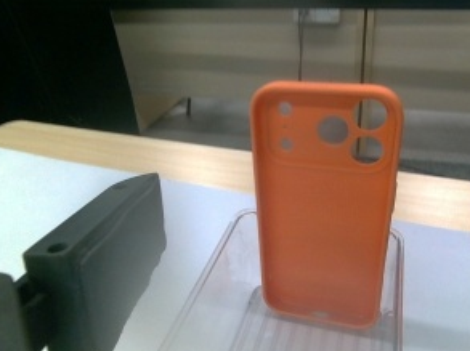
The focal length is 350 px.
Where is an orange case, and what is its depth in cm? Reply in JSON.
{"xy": [324, 194], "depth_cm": 19.5}
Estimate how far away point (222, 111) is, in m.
2.102
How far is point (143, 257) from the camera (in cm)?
8.3
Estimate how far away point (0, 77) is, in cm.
121.7
